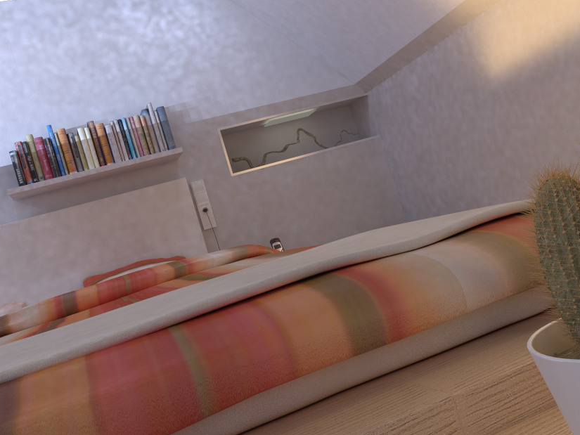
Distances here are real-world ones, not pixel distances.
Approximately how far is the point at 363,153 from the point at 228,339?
11.1 feet

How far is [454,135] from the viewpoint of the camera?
3.29 m

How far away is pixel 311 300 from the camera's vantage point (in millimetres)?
746

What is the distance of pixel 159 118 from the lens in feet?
11.2

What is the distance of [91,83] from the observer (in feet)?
11.5

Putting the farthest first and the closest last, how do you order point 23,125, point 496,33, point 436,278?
point 23,125
point 496,33
point 436,278

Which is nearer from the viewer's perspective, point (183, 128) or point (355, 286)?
point (355, 286)

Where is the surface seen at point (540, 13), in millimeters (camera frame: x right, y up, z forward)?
(1014, 824, 2528)

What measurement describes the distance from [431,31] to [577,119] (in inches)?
37.2

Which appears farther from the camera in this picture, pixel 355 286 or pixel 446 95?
pixel 446 95

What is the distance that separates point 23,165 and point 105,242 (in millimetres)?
577

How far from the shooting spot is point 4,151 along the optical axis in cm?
334

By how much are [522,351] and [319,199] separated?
317 centimetres

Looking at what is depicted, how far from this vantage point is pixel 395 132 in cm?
384

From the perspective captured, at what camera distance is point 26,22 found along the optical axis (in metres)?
3.44

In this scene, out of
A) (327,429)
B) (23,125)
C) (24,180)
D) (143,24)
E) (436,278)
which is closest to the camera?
(327,429)

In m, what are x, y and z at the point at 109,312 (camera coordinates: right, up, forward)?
(-0.34, -0.18, 1.17)

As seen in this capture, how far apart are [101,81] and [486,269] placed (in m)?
3.18

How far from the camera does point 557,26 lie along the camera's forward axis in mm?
2471

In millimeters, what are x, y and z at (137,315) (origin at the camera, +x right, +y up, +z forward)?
(-213, -137, 867)

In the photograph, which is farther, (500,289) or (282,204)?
(282,204)

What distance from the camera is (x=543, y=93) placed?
264 cm

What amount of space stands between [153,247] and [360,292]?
2.81 meters
